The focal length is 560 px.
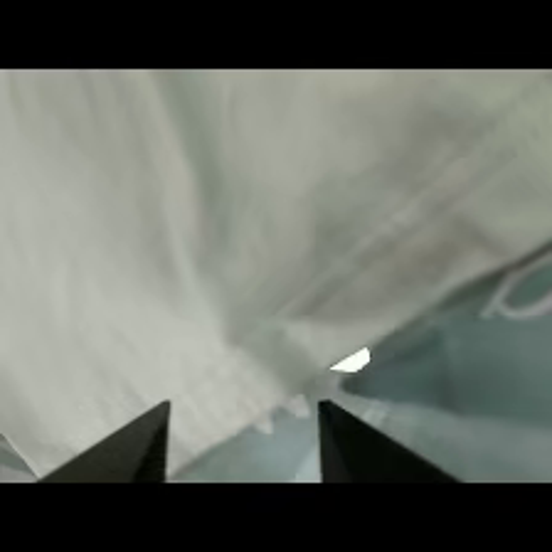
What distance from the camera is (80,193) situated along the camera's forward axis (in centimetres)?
19.0

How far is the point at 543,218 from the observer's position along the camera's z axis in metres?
0.110

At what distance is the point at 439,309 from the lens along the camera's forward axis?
5.25 inches

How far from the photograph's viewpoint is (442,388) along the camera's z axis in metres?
0.144

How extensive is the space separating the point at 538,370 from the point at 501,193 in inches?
1.66

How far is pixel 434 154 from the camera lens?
0.116 m

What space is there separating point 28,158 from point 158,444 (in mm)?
108

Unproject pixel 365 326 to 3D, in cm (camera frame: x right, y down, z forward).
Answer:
(3.3, 0.5, 14.8)

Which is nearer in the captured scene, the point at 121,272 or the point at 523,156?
the point at 523,156

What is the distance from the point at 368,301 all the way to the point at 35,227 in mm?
136

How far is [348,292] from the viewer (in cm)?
14.6

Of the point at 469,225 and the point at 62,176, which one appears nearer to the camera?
the point at 469,225

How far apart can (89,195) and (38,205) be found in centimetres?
3.2

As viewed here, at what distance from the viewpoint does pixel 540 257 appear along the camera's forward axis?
0.374ft

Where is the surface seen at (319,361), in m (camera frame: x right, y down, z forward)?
(0.023, 0.016, 0.164)

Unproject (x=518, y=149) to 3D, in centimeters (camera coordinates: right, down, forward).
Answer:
(5.3, -3.0, 10.7)

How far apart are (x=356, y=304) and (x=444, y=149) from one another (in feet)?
0.151

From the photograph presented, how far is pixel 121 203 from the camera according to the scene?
0.591 ft

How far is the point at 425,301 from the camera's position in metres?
0.135

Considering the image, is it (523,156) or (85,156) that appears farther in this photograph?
(85,156)
